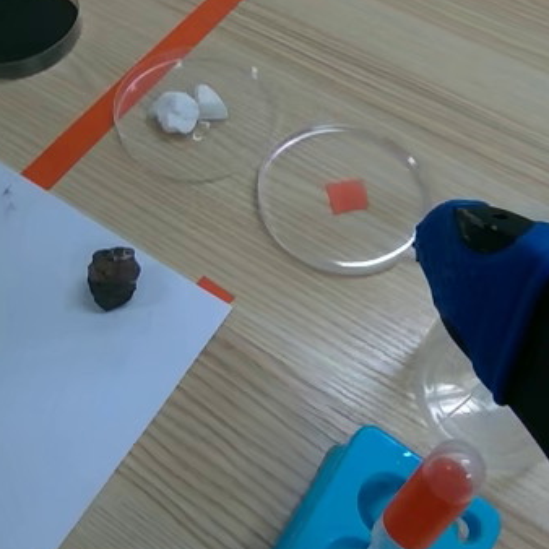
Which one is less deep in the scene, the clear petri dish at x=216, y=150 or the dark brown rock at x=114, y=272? The dark brown rock
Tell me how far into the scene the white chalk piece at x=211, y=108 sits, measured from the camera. 35.2 cm
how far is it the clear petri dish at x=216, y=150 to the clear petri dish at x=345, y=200 7.5 cm
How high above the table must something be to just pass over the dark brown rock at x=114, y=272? 2.1 cm
